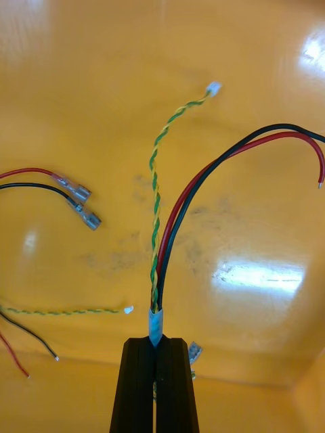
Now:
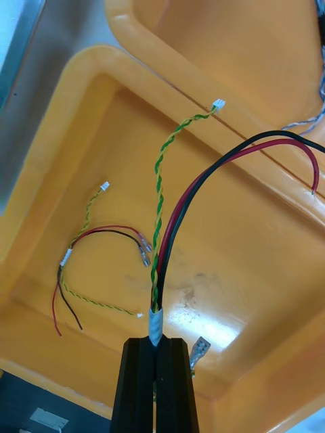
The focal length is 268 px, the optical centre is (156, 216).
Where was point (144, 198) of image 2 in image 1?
[24, 97]
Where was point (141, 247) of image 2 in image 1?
[70, 197]
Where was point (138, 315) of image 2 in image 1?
[126, 310]
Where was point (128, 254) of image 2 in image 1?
[58, 218]
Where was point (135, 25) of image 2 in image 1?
out of view
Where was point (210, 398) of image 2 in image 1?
[287, 385]
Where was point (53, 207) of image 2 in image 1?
out of view
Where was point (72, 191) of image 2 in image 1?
out of view
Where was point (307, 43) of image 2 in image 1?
out of view
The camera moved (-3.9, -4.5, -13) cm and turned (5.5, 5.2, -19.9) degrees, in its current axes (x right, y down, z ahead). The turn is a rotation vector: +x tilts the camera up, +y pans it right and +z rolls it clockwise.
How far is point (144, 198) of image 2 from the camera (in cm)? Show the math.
Match in image 1: (24, 97)
Lens distortion: small
Without the rotation = (24, 97) rotated by (-5.5, -5.2, 19.9) degrees = (45, 81)
Parallax in y = 81 - 198 = -117 px
Pixels from centre = 81 - 216 = -135 px
Depth = (focal length × move down - pixels from centre × move ahead) / parallax = (268 × (-4.5) - (-135) × (-13)) / (-117) = (-1206 - 1755) / (-117) = -2961 / (-117) = 25.3 cm
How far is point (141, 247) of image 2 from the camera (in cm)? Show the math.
Match in image 1: (70, 197)
Lens distortion: small
Without the rotation = (70, 197) rotated by (-5.5, -5.2, 19.9) degrees = (51, 189)
Parallax in x = 51 - 141 = -90 px
Pixels from centre = 51 - 156 = -105 px
Depth = (focal length × move right - pixels from centre × move ahead) / parallax = (268 × (-3.9) - (-105) × (-13)) / (-90) = (-1045.2 - 1365) / (-90) = -2410.2 / (-90) = 26.8 cm
